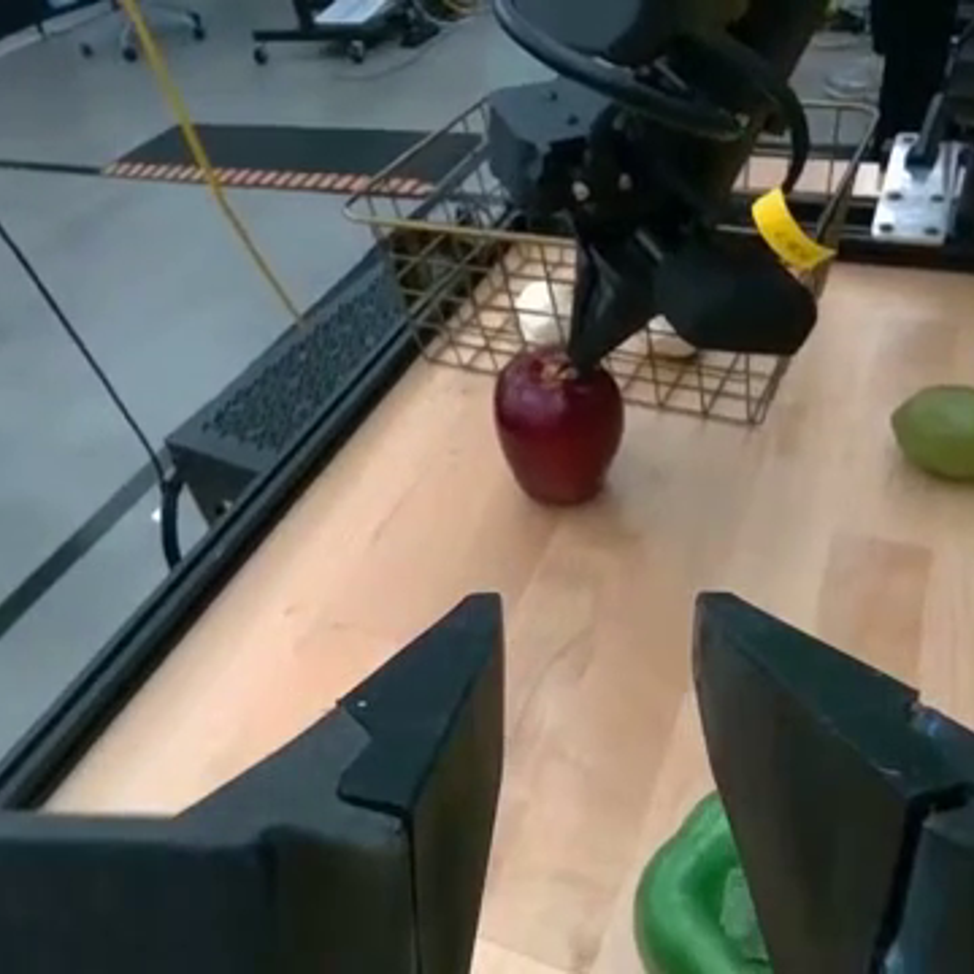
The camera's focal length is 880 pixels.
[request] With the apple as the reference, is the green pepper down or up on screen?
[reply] down
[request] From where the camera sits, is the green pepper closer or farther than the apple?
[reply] closer
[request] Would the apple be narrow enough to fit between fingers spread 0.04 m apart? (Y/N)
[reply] N
